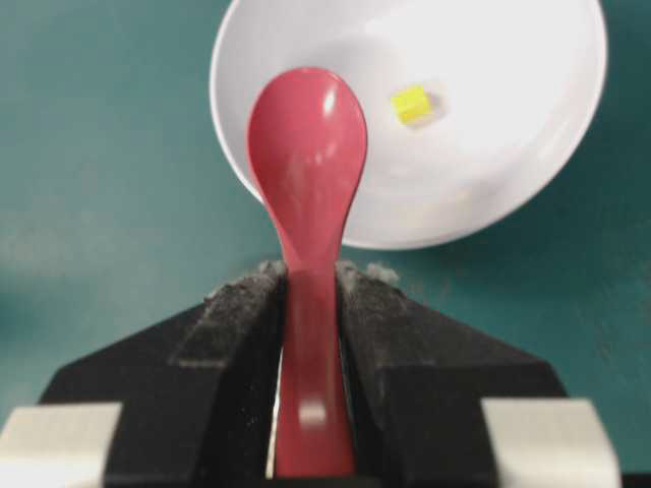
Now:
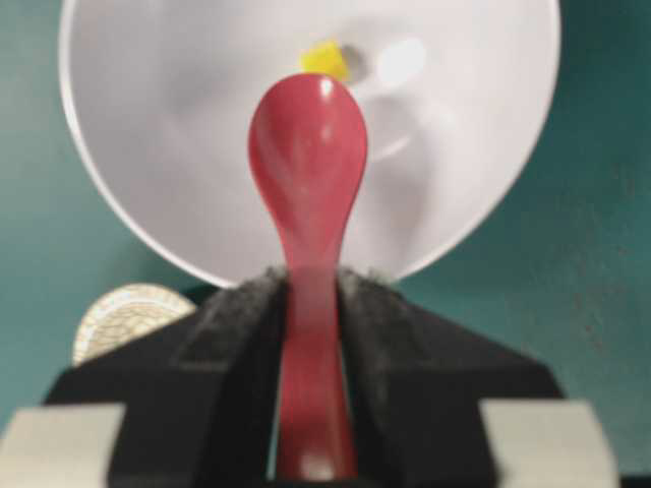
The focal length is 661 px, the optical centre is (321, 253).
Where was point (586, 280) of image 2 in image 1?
[629, 291]
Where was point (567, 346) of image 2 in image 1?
[619, 353]
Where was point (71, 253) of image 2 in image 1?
[161, 289]
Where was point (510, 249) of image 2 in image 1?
[557, 268]
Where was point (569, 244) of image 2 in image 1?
[609, 261]
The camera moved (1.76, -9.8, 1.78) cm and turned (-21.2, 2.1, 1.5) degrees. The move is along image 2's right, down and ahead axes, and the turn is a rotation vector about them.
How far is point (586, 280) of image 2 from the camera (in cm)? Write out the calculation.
Same point in image 1: (629, 291)
Lens distortion: small
Corrected for the turn = (629, 291) rotated by (21.2, -2.1, -1.5) degrees = (612, 33)
Parallax in y = 33 − 280 = -247 px
Pixels from centre = 33 − 253 = -220 px
Depth = (focal length × move down − pixels from centre × move ahead) ÷ parallax = (661 × (-9.8) − (-220) × 1.78) ÷ (-247) = (-6477.8 − (-391.6)) ÷ (-247) = -6086.2 ÷ (-247) = 24.6 cm
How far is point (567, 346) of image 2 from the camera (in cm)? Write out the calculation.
Same point in image 1: (619, 353)
Lens distortion: small
Corrected for the turn = (619, 353) rotated by (21.2, -2.1, -1.5) degrees = (594, 98)
Parallax in y = 98 − 346 = -248 px
Pixels from centre = 98 − 253 = -155 px
Depth = (focal length × move down − pixels from centre × move ahead) ÷ parallax = (661 × (-9.8) − (-155) × 1.78) ÷ (-248) = (-6477.8 − (-275.9)) ÷ (-248) = -6201.9 ÷ (-248) = 25.0 cm
